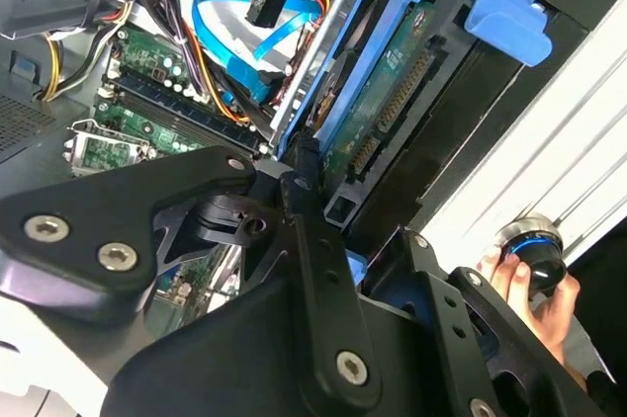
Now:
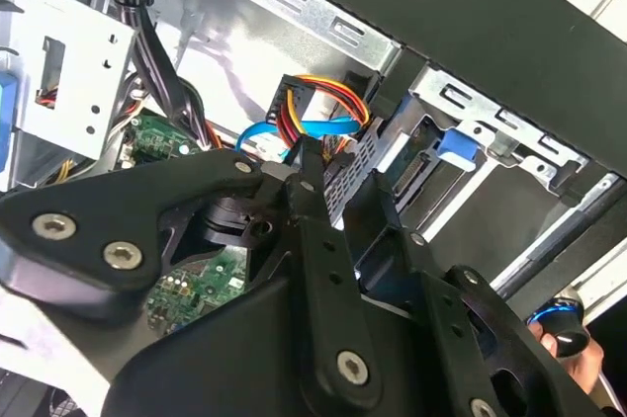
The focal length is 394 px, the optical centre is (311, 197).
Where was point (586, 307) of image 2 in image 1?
[566, 246]
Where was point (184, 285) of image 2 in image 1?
hidden
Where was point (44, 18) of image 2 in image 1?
out of view
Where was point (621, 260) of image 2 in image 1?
[599, 194]
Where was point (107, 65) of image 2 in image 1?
out of view
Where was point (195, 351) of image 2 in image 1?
on the gripper
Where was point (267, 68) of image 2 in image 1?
out of view
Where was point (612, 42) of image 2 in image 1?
out of view
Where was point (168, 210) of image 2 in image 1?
on the gripper
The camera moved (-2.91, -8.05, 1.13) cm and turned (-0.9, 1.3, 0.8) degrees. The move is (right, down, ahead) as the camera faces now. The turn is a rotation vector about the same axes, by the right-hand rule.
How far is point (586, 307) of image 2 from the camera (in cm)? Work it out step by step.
In image 1: (566, 246)
Lens distortion: small
Without the rotation = (566, 246) rotated by (0.9, -1.3, -0.8) degrees = (554, 236)
Shift in y = 236 - 307 = -71 px
Pixels from centre = 236 - 197 = 39 px
Depth = (focal length * move down - pixels from centre * move ahead) / shift = (394 * (-8.05) - 39 * 1.13) / (-71) = (-3171.7 - 44.07) / (-71) = -3215.77 / (-71) = 45.3 cm
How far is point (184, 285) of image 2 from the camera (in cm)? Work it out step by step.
In image 1: hidden, so can't triangulate
Estimated depth: about 40.3 cm
